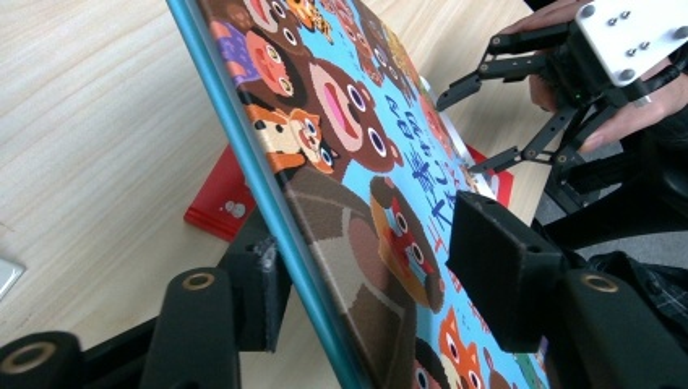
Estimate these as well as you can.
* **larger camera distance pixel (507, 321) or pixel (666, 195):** Pixel (666, 195).
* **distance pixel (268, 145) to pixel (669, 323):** 460 millimetres.
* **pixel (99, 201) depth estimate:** 211 millimetres.
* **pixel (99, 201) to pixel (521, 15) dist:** 497 millimetres.
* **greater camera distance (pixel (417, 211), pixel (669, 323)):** Pixel (669, 323).
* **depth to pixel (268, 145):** 72 millimetres.
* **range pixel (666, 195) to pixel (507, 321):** 423 millimetres.
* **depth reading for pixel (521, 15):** 444 millimetres.
